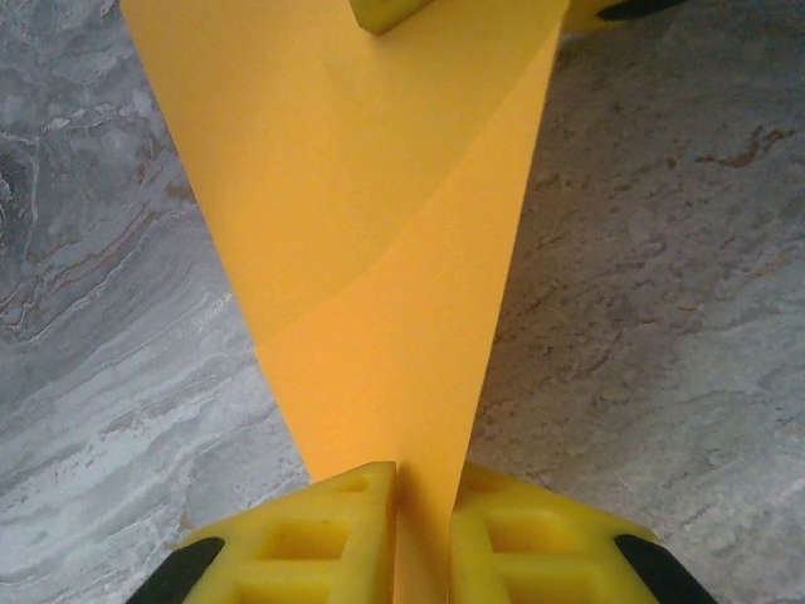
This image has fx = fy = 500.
1. Point the gripper at the paper at <356, 162>: going by the camera picture, up or down?
A) up
B) down
A) up
2. Teleop check — nudging the hand 80 mm forward, would it still be short of the paper at <356, 162>?
A) Yes
B) No
B) No
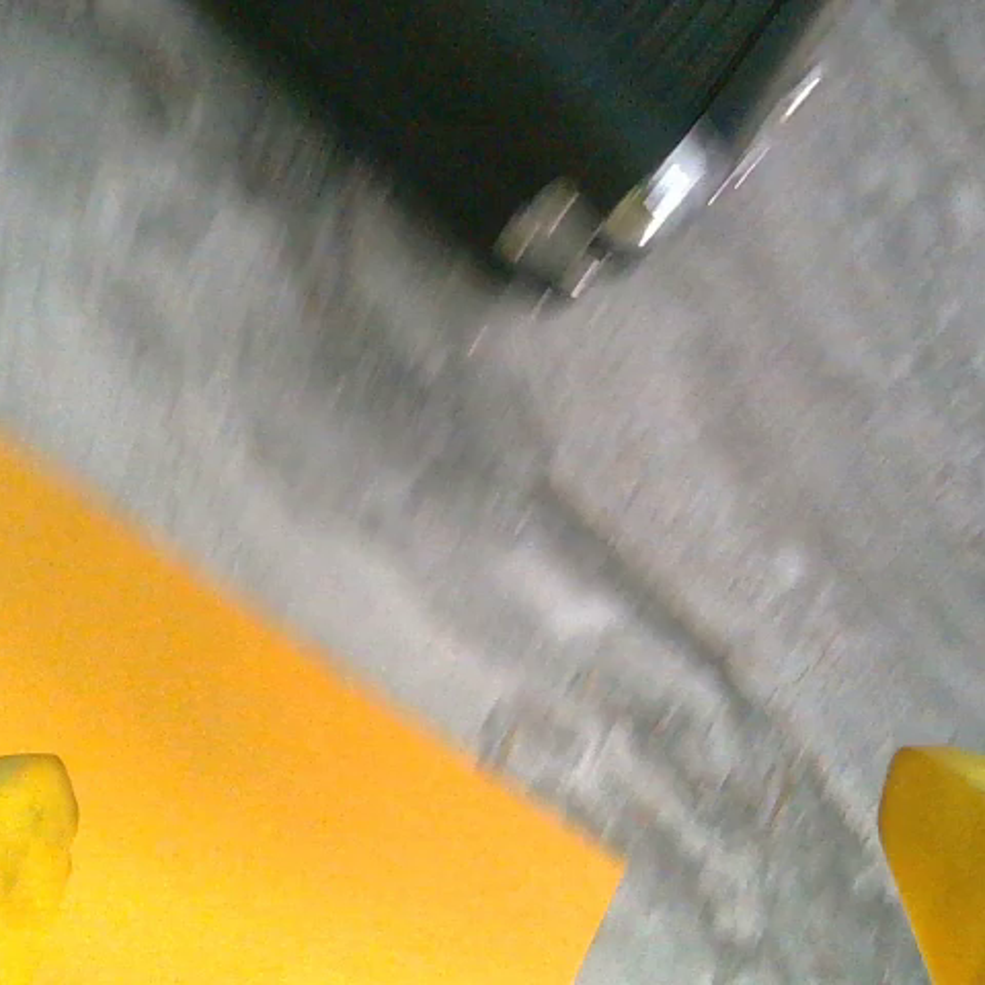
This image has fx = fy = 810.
3. Point the gripper at the orange-yellow paper at <284, 836>: going by the camera picture, up or down?
A) up
B) down
B) down
4. Teleop check — nudging the hand 30 mm forward, would it still be short of the orange-yellow paper at <284, 836>?
A) Yes
B) No
A) Yes
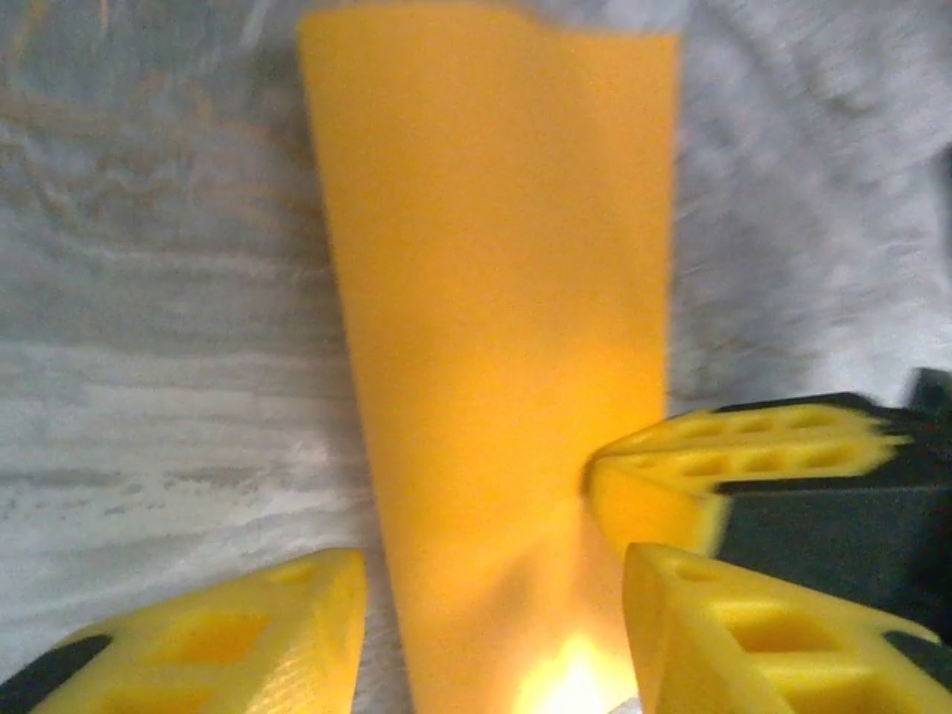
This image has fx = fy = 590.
5. Point the gripper at the orange-yellow paper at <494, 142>: going by the camera picture, up or down?
A) down
B) up
B) up
6. Teleop check — nudging the hand 20 mm forward, would it still be short of the orange-yellow paper?
A) No
B) Yes
B) Yes
